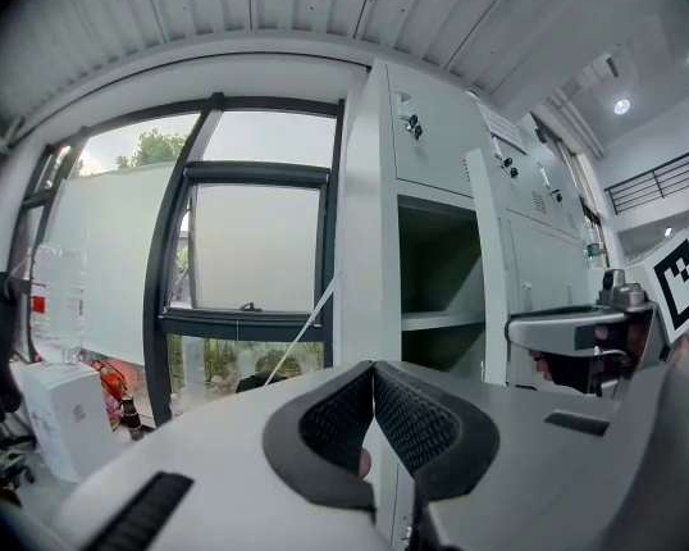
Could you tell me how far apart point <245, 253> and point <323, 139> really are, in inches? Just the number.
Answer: 35.2
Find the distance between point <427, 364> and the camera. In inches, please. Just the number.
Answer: 23.9
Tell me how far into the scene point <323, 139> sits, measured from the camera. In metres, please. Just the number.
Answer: 1.139
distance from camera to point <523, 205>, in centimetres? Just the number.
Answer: 36.0
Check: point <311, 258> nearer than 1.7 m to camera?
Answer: Yes
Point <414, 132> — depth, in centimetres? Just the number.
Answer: 32.2
